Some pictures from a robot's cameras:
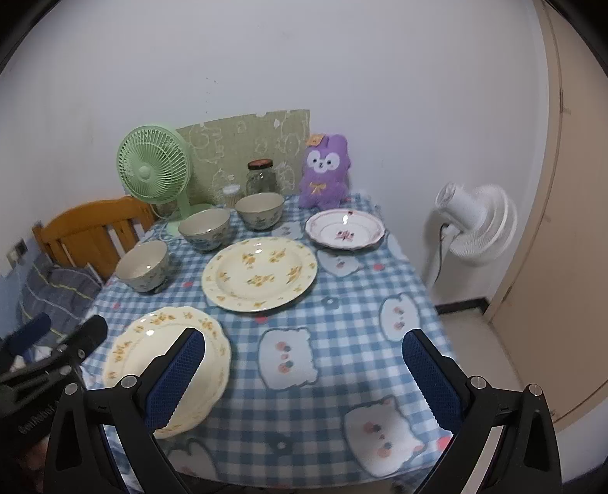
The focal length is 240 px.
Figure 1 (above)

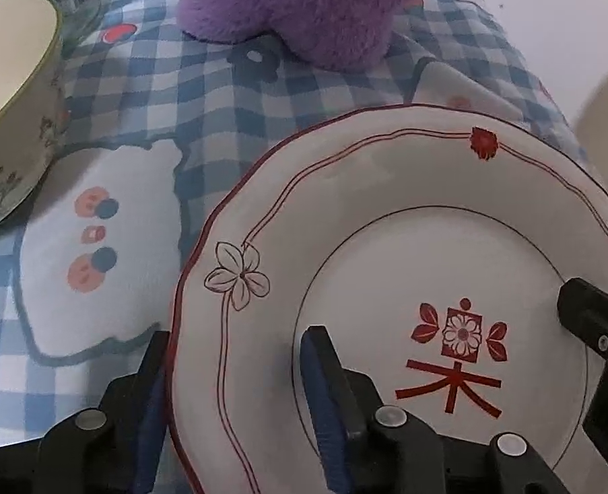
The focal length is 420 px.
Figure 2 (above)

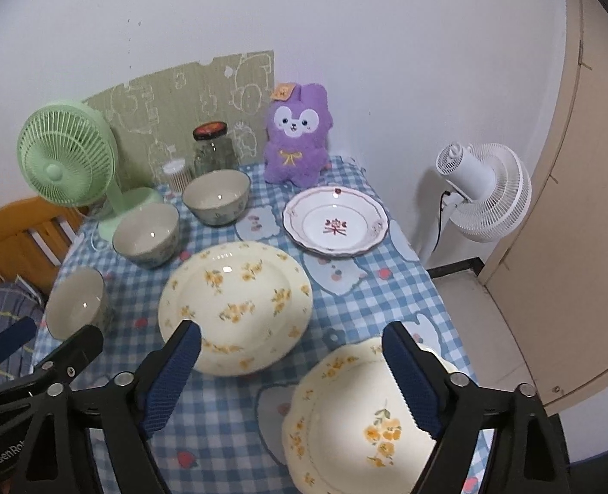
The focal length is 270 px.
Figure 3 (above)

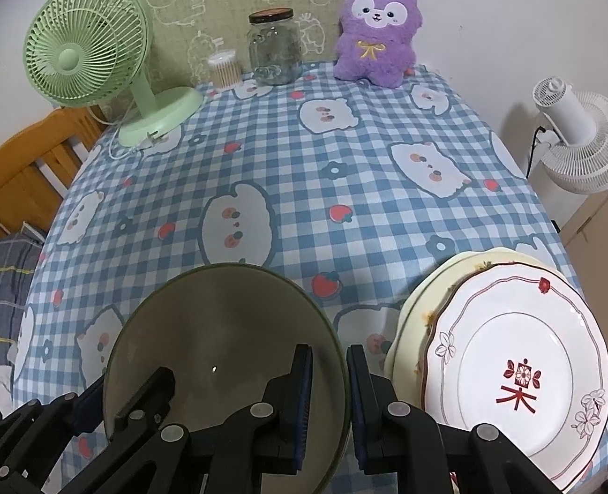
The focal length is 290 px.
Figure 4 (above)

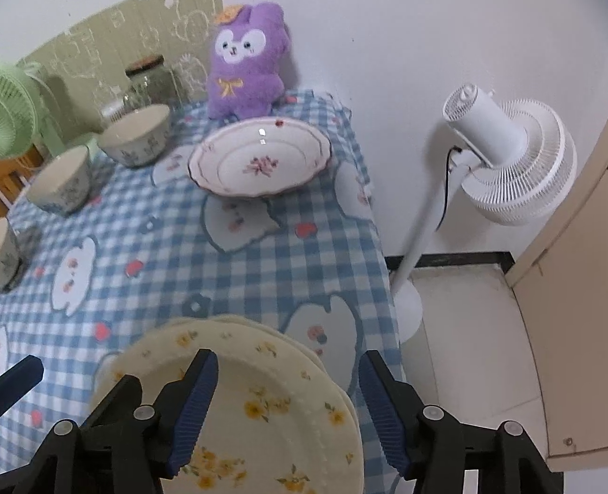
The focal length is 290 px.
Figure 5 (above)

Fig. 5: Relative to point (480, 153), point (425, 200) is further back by 357 mm.
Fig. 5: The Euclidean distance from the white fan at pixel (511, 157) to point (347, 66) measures 355 mm.
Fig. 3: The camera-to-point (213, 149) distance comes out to 478 mm.
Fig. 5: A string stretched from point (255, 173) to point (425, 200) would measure 624 mm.
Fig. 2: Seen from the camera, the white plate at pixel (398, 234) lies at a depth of 151 mm.
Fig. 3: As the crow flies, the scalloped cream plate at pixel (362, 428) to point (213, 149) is 519 mm.
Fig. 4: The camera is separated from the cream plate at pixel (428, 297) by 180 mm.
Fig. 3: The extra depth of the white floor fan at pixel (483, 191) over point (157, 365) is 486 mm.
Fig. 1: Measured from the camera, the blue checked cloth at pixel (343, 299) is 379 mm away.
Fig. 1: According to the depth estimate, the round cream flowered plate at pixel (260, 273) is 444 mm from the camera.
